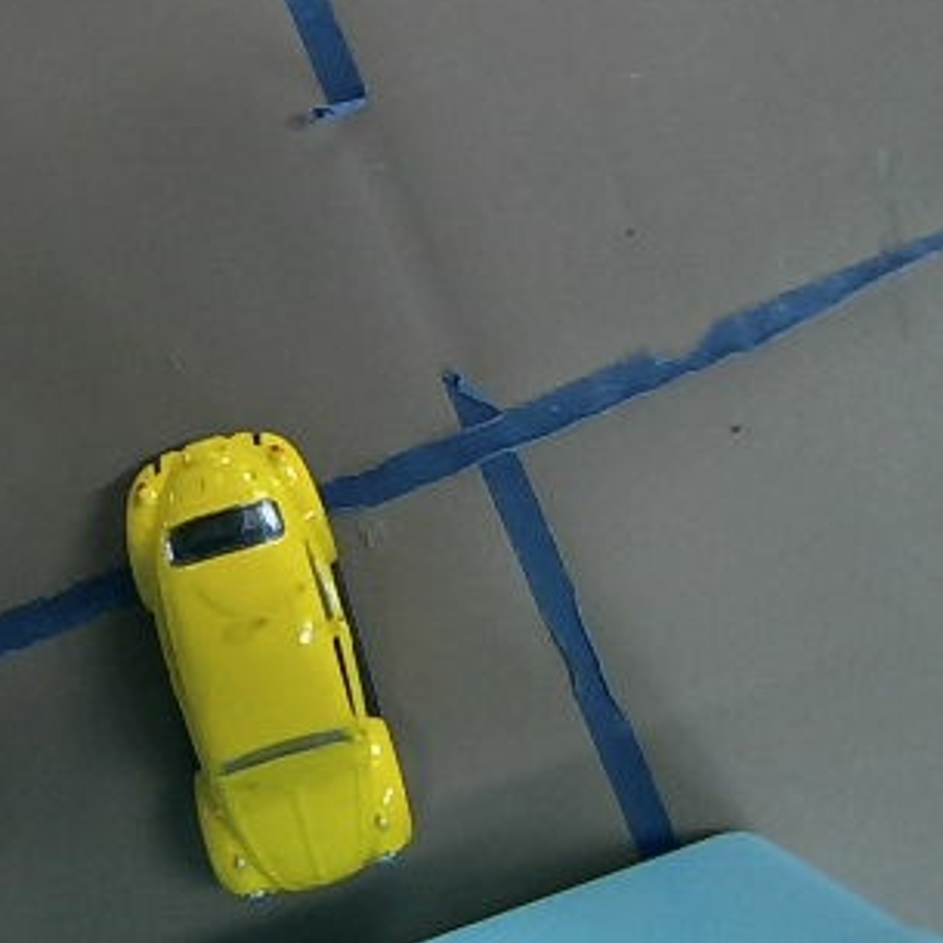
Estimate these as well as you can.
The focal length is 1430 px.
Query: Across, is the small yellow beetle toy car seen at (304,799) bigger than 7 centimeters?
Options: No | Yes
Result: No
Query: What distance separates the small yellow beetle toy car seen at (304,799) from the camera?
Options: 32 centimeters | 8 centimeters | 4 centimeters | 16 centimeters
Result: 32 centimeters
